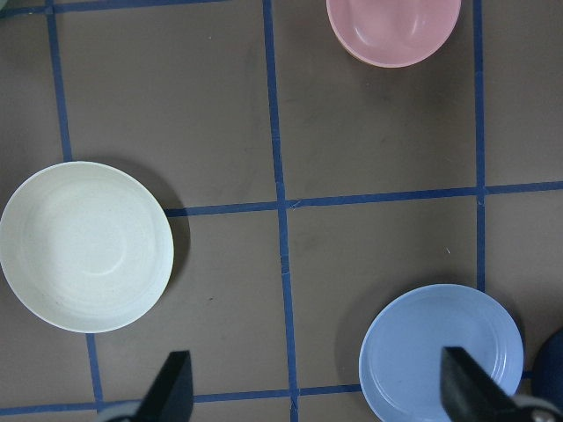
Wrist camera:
Query: Which way should you move, and how far in each direction, so you point directly at the pink plate located at x=385, y=32? A rough figure will do.
Result: right: 4 inches; up: 9 inches
Query: What forward distance along the approach axis separates the fingertips from the blue plate located at x=435, y=316? A rough figure will do.
Result: 13 inches
Query: Sideways move to line up with the blue plate located at x=435, y=316, please. A rough figure will do.
Result: right: 7 inches
Query: If we only count the gripper's forward direction, how far is the pink plate located at x=385, y=32 from the fingertips? A rough figure will do.
Result: 13 inches
